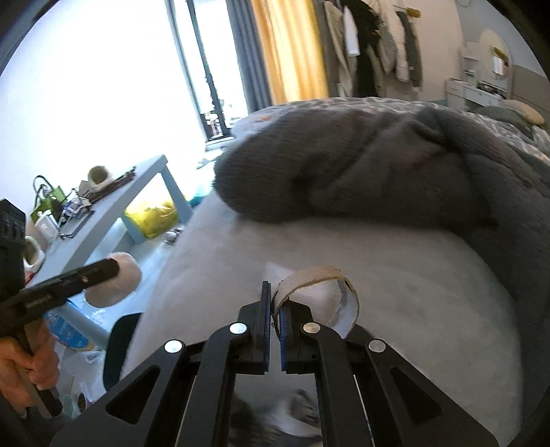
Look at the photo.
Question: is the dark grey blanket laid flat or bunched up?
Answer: Bunched up

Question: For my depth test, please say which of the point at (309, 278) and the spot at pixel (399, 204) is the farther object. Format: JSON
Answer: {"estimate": "spot at pixel (399, 204)"}

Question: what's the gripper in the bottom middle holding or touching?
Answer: A curled, tan-edged strip

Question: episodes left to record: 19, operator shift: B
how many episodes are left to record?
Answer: There are 19 episodes left to record.

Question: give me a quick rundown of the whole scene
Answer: It's a bright bedroom with a bed covered in a light sheet and a bunched-up dark grey blanket across it. A grey table with assorted items stands on the left near the window, and clothes hang along the back wall. Black gripper parts show at the bottom and left edge, with a hand at the far left.

